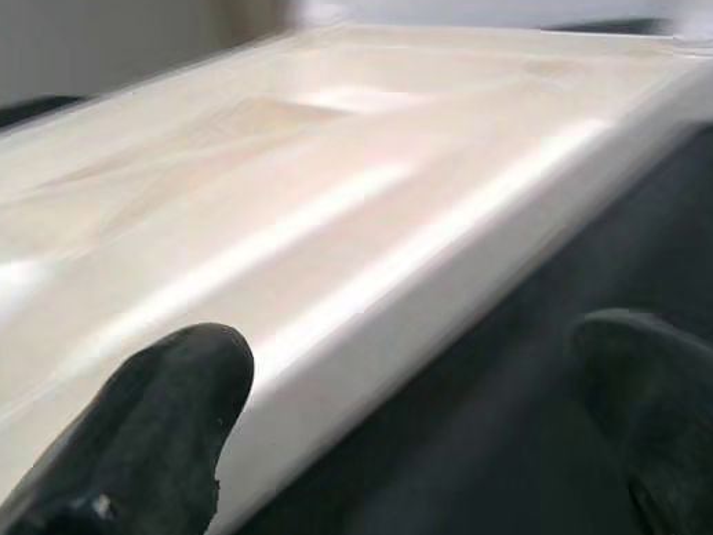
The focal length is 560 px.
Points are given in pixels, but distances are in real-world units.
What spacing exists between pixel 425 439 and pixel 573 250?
0.308 ft

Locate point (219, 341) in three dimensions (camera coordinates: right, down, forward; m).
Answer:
(-0.022, 0.012, 0.088)

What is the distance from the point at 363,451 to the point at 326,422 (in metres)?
0.012

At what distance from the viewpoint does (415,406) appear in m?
0.152

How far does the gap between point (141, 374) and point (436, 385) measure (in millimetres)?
100

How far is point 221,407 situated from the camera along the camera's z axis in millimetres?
81

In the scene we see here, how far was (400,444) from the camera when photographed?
0.143 m

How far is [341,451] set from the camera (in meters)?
0.144

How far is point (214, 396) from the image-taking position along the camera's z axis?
3.11 inches

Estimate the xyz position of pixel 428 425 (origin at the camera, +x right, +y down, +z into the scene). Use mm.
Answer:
(19, 42, 146)

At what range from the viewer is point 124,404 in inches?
2.64

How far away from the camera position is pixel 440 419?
0.147m

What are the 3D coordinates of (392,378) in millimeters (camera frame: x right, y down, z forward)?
(10, 32, 159)

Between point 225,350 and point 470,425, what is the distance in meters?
0.081

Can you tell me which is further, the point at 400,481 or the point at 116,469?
the point at 400,481

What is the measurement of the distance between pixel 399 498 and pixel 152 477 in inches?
3.18

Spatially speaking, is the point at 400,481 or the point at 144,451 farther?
the point at 400,481

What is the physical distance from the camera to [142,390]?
0.070 metres

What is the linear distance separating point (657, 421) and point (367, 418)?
3.51 inches

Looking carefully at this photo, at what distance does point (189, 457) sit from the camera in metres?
0.070
